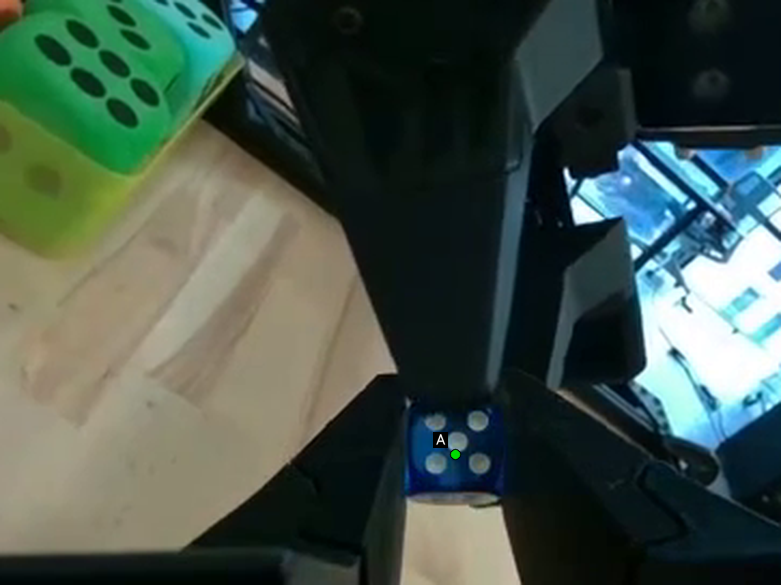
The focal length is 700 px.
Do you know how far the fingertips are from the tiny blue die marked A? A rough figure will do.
12 millimetres.
